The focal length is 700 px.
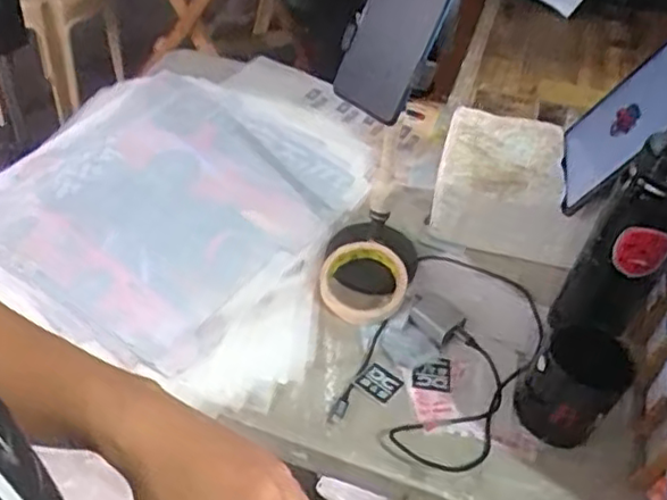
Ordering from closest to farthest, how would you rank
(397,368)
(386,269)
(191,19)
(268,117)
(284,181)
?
1. (397,368)
2. (386,269)
3. (284,181)
4. (268,117)
5. (191,19)

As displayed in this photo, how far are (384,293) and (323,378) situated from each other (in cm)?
14.7

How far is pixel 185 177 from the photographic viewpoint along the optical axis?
912mm

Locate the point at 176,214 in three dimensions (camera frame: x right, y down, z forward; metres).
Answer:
(-0.192, -0.044, 0.859)

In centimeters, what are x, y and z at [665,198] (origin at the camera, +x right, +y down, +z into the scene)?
(29.6, -4.6, 63.6)

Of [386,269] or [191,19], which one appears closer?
[386,269]

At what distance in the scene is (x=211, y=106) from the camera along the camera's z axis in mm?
1008

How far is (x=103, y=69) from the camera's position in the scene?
2362 millimetres

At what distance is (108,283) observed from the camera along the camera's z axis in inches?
29.80

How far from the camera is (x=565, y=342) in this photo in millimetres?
666

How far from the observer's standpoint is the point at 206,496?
14.88 inches

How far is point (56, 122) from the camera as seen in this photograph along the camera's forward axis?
2.402 meters

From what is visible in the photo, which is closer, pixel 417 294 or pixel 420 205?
pixel 417 294

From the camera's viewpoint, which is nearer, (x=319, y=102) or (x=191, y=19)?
(x=319, y=102)

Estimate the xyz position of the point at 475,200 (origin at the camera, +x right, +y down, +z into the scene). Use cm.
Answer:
(17.1, -6.0, 85.5)

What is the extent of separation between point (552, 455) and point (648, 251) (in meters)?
0.216

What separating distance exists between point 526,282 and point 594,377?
0.931 feet

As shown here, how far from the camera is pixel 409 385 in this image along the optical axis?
73.1cm

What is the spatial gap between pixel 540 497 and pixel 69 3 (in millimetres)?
1891

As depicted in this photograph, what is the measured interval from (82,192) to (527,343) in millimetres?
565

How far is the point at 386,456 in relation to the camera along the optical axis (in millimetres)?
671

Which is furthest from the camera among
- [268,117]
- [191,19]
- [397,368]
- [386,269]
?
[191,19]

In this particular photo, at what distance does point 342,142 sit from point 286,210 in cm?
17.3
